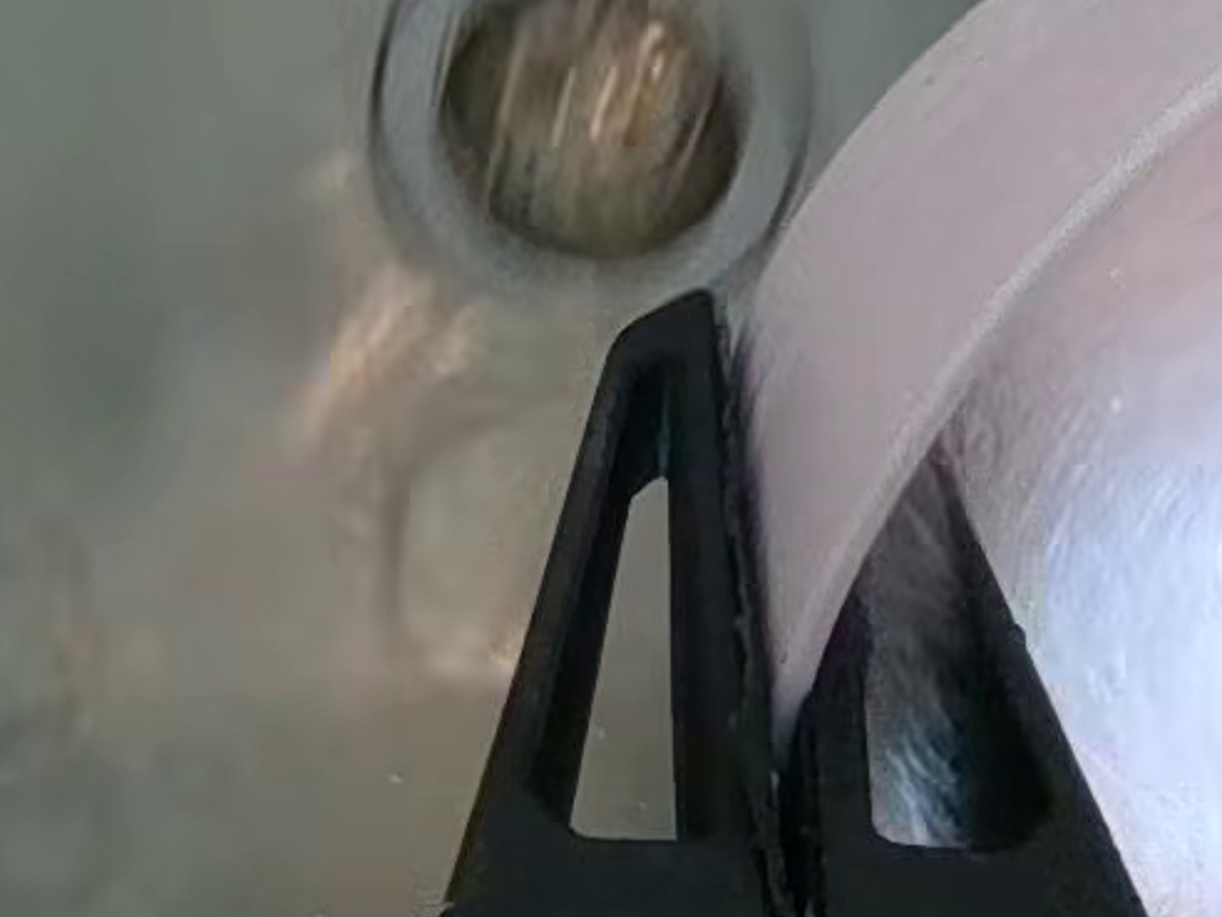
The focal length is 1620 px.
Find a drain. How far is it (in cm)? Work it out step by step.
Location: (587, 110)
Edge pixels: (378, 69), (807, 93)
Span in pixels = √((807 - 378)² + (93 - 69)²) = 430 px
Physical span ≈ 12.2 cm
Depth = focal length × physical span / span in pixels = 1620 × 12.2 / 430 = 46.0 cm
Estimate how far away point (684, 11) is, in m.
0.448
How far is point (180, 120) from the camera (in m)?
0.415
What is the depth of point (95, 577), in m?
0.411
